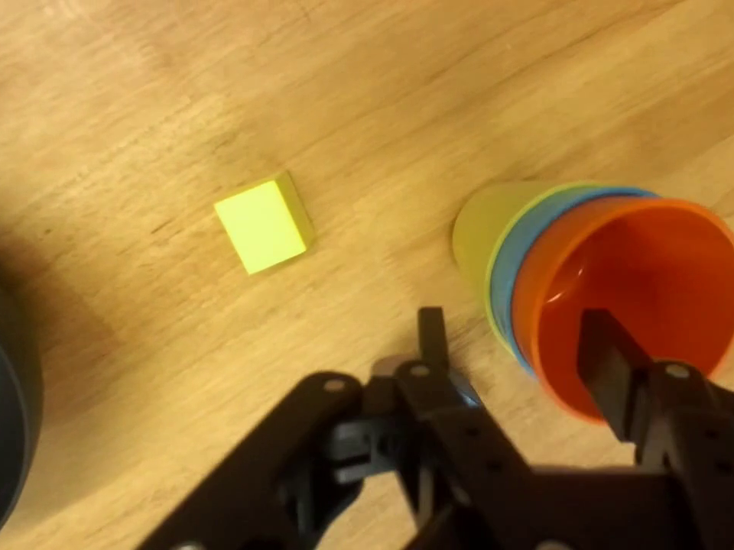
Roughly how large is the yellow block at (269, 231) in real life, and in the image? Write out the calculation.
Real size ≈ 3.5 cm
Opposite edges: (249, 185), (282, 260)
Size in the image = √((282 − 249)² + (260 − 185)²) = 82 px
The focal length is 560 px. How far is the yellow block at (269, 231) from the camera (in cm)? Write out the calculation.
Depth = focal length × real size / size in the image = 560 × 3.5 / 82 = 23.9 cm
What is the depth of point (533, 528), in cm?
7.3
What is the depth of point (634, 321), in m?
0.226
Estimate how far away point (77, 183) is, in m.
0.249
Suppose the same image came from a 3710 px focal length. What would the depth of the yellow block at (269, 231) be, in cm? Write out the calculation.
Depth = focal length × real size / size in the image = 3710 × 3.5 / 82 = 158.4 cm
